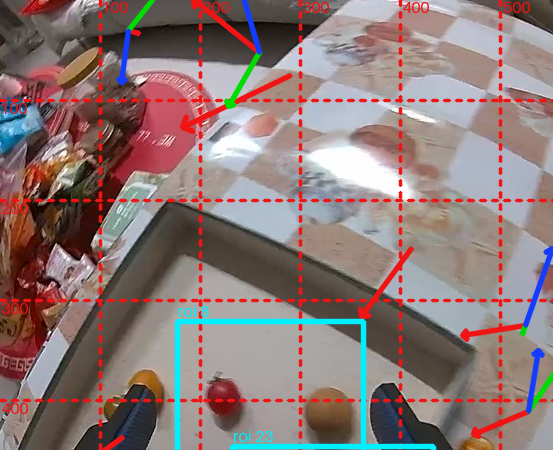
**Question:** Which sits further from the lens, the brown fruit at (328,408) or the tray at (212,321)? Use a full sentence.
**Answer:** In this photo, of the tray at (212,321) and the brown fruit at (328,408), the more distant one is the tray.

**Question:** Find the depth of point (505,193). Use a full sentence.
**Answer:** Relative to the camera, point (505,193) sits at a depth of 20.7 centimeters.

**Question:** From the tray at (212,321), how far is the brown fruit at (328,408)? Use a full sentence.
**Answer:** The distance of the tray at (212,321) from the brown fruit at (328,408) is about 9.3 centimeters.

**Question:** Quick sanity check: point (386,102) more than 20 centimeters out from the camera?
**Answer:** yes

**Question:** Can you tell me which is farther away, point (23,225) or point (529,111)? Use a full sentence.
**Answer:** Checking point (23,225) against point (529,111), the farther from the camera turns out to be point (23,225).

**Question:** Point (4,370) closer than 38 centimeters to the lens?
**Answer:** no

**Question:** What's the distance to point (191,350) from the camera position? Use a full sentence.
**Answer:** Seen from the camera, point (191,350) lies at a depth of 20.5 centimeters.

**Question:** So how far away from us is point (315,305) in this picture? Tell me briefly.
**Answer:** Point (315,305) lies at roughly 20.0 centimeters from the camera.

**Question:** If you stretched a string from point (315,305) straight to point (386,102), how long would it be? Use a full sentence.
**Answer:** The segment joining point (315,305) and point (386,102) has a length of 18.0 centimeters.

